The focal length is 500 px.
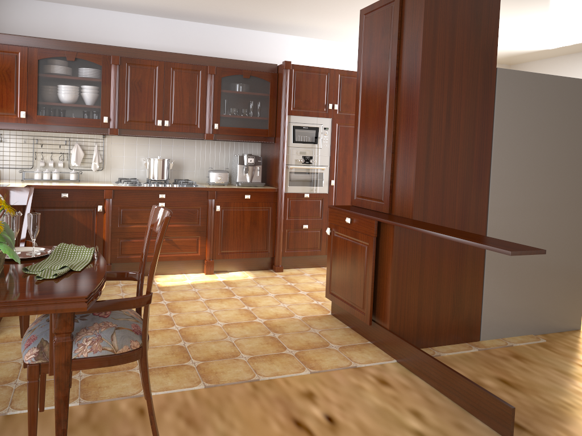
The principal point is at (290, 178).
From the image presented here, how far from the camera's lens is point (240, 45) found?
5273 millimetres

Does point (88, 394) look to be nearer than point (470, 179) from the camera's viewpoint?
Yes

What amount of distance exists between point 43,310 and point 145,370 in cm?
48

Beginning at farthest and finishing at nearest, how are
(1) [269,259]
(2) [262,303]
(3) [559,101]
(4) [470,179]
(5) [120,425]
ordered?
1. (1) [269,259]
2. (2) [262,303]
3. (3) [559,101]
4. (4) [470,179]
5. (5) [120,425]

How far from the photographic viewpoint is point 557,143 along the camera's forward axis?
3.38 meters

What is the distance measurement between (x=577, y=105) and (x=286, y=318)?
2.48 metres

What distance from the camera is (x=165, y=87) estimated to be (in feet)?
15.0

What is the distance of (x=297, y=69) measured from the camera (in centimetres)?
491

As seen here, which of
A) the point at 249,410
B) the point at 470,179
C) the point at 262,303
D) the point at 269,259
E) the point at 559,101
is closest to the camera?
the point at 249,410

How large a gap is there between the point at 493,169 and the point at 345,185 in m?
2.12

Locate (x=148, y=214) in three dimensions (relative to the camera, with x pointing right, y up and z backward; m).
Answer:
(-1.27, -0.32, -4.46)

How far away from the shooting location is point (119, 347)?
1576 millimetres

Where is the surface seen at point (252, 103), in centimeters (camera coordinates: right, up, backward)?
(-38, 72, -488)

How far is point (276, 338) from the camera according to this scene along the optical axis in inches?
123

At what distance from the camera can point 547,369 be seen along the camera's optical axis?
286 cm

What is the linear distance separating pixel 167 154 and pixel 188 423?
3.30 m

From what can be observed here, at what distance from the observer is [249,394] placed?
2.41 metres

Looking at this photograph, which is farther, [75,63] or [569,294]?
[75,63]

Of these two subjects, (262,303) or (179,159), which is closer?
(262,303)

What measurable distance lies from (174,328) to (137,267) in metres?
1.41

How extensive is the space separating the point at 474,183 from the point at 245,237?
2.36 metres

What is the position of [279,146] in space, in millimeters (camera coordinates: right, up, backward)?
(-107, 300, -4838)

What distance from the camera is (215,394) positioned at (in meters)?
2.40
